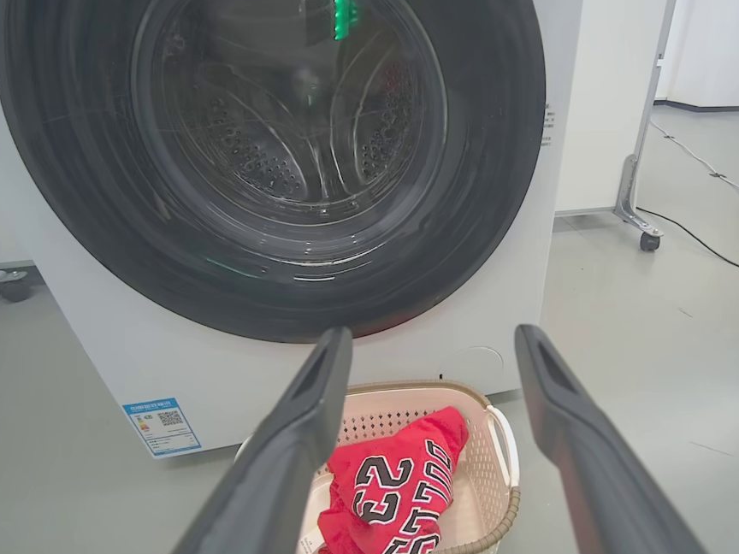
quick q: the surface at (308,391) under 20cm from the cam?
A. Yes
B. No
A
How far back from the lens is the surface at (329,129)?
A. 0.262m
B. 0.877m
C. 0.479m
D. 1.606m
C
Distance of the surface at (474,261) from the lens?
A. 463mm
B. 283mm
A
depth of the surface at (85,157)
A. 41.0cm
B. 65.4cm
A
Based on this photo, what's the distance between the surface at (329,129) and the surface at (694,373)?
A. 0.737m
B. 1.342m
A
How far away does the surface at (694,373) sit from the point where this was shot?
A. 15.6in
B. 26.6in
B
